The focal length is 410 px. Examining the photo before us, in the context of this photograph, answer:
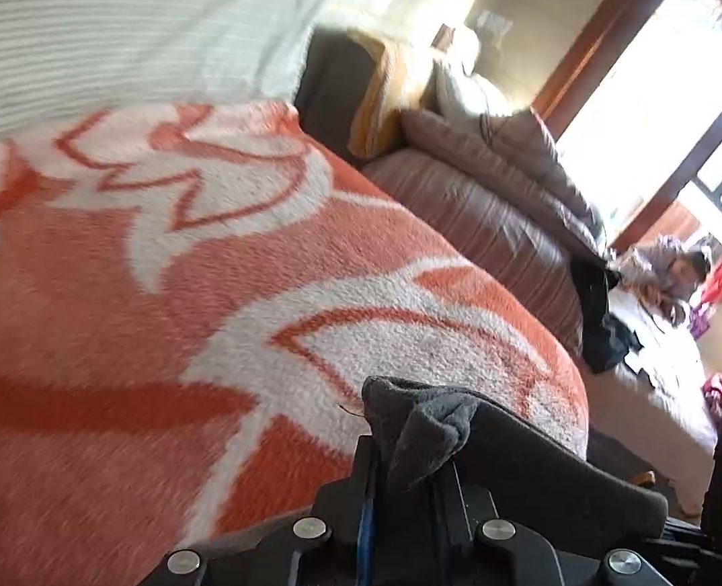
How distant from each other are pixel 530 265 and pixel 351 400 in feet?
2.661

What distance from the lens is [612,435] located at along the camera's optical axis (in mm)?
1094

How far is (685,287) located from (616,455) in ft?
2.923

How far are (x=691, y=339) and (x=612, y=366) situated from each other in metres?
0.978

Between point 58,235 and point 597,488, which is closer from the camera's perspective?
point 597,488

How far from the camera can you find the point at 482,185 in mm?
1104

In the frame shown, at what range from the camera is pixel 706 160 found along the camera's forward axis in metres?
1.631

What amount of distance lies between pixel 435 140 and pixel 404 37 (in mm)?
470

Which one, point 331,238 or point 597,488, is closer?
point 597,488

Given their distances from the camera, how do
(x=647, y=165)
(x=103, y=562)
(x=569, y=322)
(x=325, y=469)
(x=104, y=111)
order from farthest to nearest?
1. (x=647, y=165)
2. (x=569, y=322)
3. (x=104, y=111)
4. (x=325, y=469)
5. (x=103, y=562)

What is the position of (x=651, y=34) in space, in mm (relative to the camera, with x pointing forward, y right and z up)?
(1495, 1483, 1477)

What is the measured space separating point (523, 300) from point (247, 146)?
2.474ft

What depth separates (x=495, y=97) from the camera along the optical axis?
1.499 meters

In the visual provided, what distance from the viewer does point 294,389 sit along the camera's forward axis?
0.323 metres

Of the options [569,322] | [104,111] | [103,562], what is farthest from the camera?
[569,322]

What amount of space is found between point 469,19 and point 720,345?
309.5cm

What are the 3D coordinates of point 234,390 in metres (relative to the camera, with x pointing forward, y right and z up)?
(0.299, -0.097, -0.071)

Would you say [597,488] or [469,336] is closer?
[597,488]

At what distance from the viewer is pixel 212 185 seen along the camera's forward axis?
47.2 centimetres

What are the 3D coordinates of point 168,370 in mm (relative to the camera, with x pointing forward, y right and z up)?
(284, -146, -54)

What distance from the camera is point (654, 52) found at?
1546 millimetres

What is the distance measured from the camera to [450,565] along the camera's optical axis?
6.5 centimetres

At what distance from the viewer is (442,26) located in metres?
1.403
